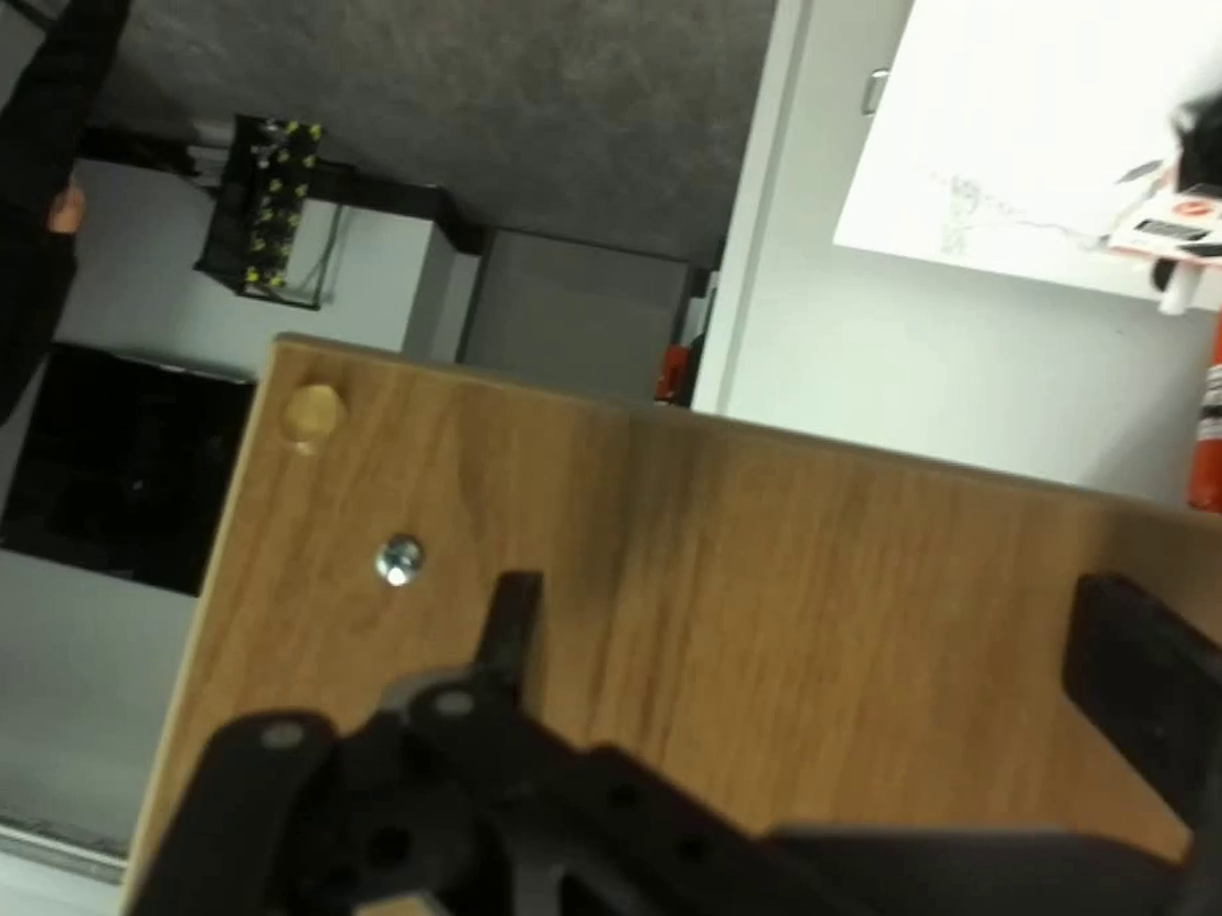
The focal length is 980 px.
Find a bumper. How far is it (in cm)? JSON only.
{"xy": [313, 414], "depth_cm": 18.7}
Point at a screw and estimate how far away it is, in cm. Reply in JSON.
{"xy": [401, 560], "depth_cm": 18.3}
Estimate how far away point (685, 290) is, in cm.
439.7
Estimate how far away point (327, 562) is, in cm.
18.4
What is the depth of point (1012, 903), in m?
0.087
